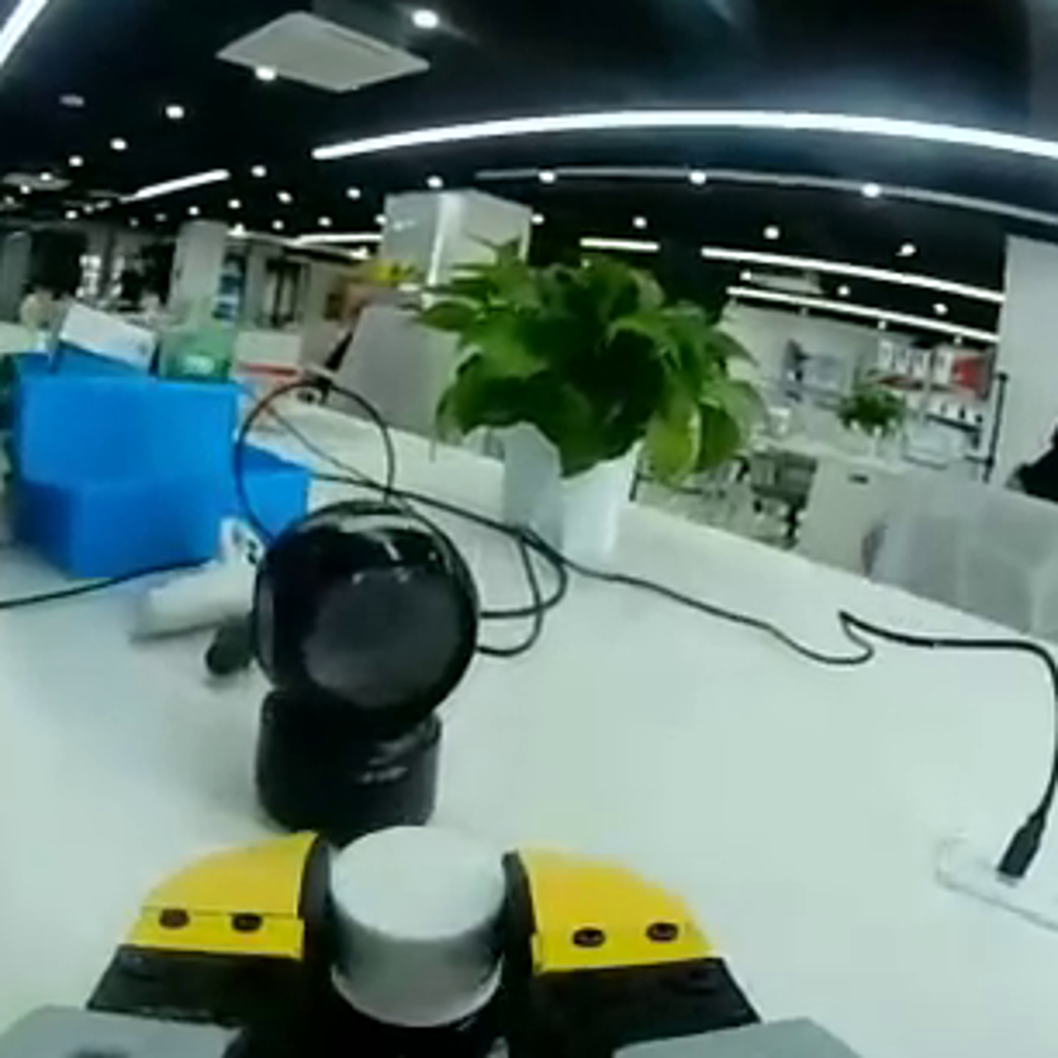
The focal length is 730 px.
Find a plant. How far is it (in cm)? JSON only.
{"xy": [582, 354], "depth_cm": 65.8}
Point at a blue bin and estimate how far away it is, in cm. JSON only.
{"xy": [126, 489], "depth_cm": 48.7}
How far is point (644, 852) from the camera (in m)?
0.297
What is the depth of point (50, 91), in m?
4.565
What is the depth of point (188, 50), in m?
3.933
